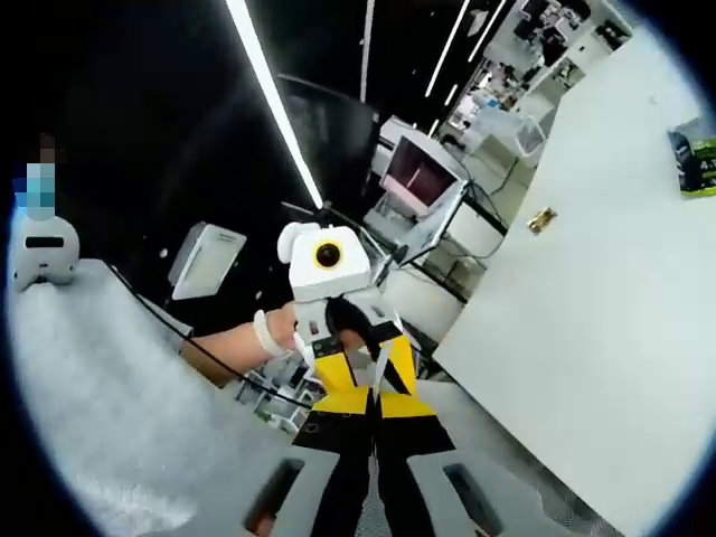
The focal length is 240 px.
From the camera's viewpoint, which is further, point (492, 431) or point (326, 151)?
point (326, 151)

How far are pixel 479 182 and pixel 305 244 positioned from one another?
3817mm

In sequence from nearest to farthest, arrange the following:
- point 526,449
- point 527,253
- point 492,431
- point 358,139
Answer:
point 526,449 < point 492,431 < point 527,253 < point 358,139

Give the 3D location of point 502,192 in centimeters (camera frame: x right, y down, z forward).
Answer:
(187.1, -126.6, 288.1)

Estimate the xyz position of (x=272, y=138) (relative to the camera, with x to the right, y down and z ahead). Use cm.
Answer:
(-114.4, -162.1, 215.8)

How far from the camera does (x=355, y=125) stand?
558 mm

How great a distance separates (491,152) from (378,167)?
2.53 meters

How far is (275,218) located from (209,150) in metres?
1.84

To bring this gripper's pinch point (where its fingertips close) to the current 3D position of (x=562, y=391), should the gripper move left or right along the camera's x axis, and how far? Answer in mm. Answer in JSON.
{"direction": "right", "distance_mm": 166}

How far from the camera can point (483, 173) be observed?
303.9cm

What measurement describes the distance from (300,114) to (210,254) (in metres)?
2.32

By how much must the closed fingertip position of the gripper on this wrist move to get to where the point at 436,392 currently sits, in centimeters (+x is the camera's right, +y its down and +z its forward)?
(8.4, 11.1, 19.0)

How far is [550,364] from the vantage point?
18.6 centimetres

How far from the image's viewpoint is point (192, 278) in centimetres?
216.5

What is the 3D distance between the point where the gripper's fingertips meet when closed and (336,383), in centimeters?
3.9

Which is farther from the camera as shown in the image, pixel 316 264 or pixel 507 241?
pixel 507 241

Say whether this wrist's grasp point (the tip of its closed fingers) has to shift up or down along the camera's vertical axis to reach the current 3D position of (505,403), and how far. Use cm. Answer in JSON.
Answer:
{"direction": "down", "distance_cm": 8.3}

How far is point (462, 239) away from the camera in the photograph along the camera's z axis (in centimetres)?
181.5

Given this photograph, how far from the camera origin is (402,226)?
19.898ft

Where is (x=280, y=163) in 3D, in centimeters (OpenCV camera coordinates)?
(-119.1, -149.9, 260.5)

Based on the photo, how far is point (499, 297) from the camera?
0.37m

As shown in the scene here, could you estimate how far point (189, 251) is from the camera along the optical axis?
1.95m

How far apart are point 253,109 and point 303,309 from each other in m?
2.47

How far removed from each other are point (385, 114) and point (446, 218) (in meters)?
4.61

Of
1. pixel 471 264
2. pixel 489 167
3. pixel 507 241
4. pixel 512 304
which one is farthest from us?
pixel 489 167

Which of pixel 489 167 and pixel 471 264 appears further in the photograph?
pixel 489 167

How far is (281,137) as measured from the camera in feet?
7.40
